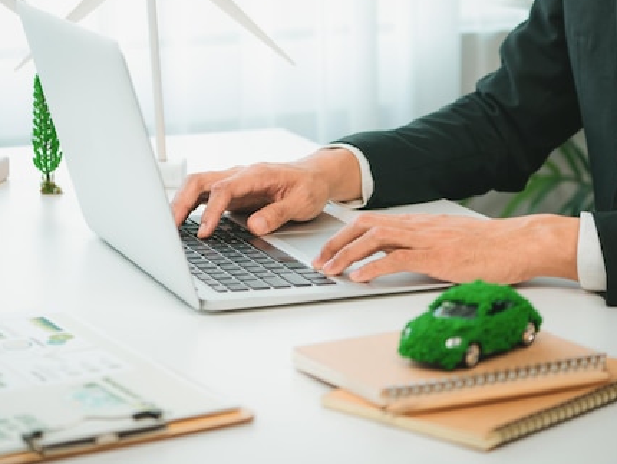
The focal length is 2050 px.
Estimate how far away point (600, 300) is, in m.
1.808
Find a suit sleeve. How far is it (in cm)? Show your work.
Location: (485, 121)
Edges: (368, 204), (566, 52)
Apparent size = sqrt((566 - 368)^2 + (204 - 52)^2) = 250 px
Physical size ≈ 28.1 cm
Depth = focal length * physical size / apparent size = 2050 * 28.1 / 250 = 230.4 cm
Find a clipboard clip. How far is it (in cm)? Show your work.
Location: (95, 438)
Edges: (25, 443), (162, 418)
Apparent size = sqrt((162 - 25)^2 + (443 - 418)^2) = 139 px
Physical size ≈ 10.1 cm
Depth = focal length * physical size / apparent size = 2050 * 10.1 / 139 = 149.0 cm
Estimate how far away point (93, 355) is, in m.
1.631
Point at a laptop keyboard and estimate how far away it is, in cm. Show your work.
Location: (243, 260)
Edges: (184, 244), (335, 283)
Apparent size = sqrt((335 - 184)^2 + (283 - 244)^2) = 156 px
Physical size ≈ 14.3 cm
Depth = focal length * physical size / apparent size = 2050 * 14.3 / 156 = 187.9 cm
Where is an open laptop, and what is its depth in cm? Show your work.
Location: (142, 191)
Edges: (17, 10), (327, 299)
Apparent size = sqrt((327 - 17)^2 + (299 - 10)^2) = 424 px
Physical size ≈ 38.0 cm
Depth = focal length * physical size / apparent size = 2050 * 38.0 / 424 = 183.7 cm
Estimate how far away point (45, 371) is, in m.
1.594
